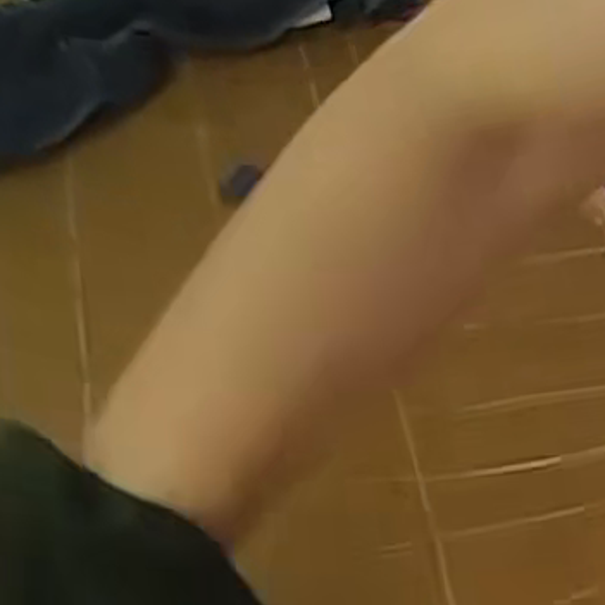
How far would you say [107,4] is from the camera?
2.246ft

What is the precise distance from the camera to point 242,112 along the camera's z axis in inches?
25.05

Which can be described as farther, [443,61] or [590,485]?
[590,485]

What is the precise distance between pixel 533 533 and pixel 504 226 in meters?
0.222

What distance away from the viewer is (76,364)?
21.70 inches

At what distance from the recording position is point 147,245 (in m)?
0.599

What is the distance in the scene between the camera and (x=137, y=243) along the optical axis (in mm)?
599

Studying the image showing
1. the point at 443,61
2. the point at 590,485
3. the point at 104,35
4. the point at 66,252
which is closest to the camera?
the point at 443,61

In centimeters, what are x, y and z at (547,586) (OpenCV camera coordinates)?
(10.5, 12.2, 49.0)

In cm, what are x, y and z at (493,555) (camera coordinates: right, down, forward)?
(8.3, 11.0, 49.6)

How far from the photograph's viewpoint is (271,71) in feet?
2.223

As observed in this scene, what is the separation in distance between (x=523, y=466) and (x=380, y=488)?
66mm

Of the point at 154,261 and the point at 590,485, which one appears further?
the point at 154,261

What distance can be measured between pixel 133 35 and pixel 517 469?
34.7 centimetres

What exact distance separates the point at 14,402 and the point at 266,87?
23.8 cm

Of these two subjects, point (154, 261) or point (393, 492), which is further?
point (154, 261)

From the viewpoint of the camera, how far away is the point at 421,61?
12.67 inches

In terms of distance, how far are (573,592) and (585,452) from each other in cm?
6.8

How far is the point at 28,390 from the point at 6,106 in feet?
0.718

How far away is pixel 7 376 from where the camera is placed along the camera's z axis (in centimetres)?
54.5

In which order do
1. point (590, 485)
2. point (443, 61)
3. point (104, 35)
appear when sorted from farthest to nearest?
point (104, 35)
point (590, 485)
point (443, 61)

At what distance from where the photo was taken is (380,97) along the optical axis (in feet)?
1.061

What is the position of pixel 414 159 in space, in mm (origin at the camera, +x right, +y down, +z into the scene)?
(31, -39, 316)
